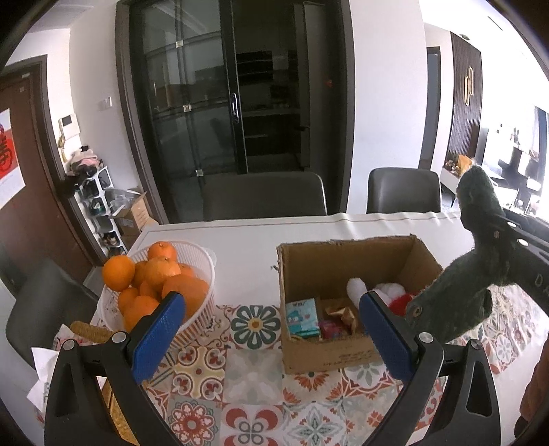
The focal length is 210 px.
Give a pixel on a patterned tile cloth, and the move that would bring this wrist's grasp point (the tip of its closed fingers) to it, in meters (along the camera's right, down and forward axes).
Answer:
(254, 377), offset (-0.028, 0.194, 0.148)

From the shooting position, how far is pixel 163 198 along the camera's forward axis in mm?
1601

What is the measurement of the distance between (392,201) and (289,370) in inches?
25.22

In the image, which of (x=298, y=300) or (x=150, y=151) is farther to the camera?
(x=150, y=151)

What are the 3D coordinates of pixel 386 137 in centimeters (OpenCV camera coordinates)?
(78.8, -66.4, 119.6)

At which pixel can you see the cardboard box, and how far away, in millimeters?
[329,353], 207 millimeters

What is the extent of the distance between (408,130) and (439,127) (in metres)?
1.62

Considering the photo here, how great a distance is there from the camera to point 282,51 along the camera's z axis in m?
2.21

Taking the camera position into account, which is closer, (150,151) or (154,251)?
(154,251)

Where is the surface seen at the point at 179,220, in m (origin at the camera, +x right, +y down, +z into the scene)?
(-0.817, -0.118, 1.732)

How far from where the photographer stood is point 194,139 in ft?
4.34

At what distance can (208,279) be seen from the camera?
1.250ft

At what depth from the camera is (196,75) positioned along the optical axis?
1.04m

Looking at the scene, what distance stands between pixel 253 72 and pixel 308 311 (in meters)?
3.29

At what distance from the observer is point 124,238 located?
1.49 metres

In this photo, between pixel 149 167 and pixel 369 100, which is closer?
pixel 369 100

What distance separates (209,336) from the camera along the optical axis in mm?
341

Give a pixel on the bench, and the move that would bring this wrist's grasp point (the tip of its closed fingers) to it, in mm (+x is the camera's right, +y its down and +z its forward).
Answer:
(246, 240), offset (-66, -17, 421)

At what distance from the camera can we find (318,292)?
36.4 cm

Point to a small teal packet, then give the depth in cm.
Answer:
(303, 317), 31.9 cm
